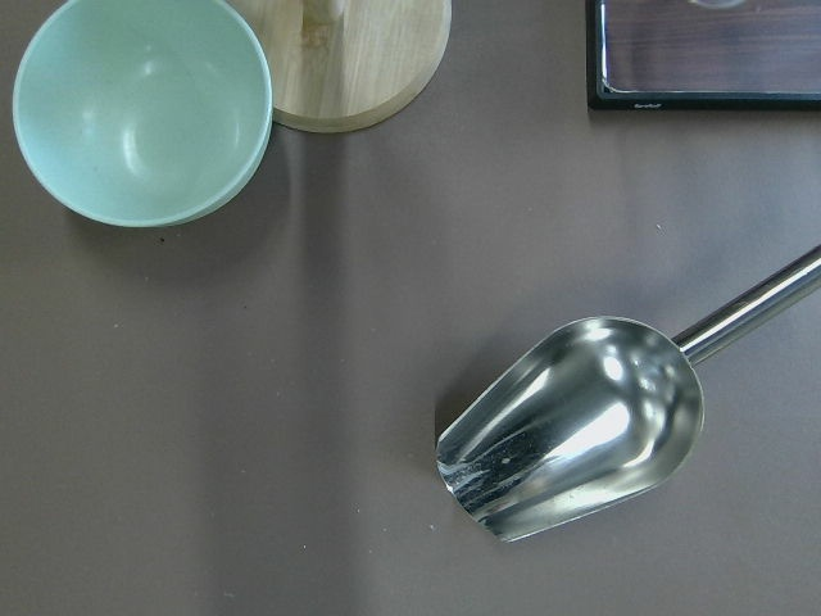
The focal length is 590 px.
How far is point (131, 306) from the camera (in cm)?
35.6
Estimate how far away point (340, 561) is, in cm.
34.5
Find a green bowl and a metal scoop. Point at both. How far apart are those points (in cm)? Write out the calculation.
Green bowl: at (144, 96), depth ≈ 35.1 cm
Metal scoop: at (594, 417), depth ≈ 32.4 cm
Difference in the image plane ≈ 31.8 cm
Depth difference = 35.1 - 32.4 = 2.7 cm
Distance = √(difference in the image plane² + depth difference²) = √(31.8² + 2.7²) = 31.9 cm
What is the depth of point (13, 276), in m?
0.357
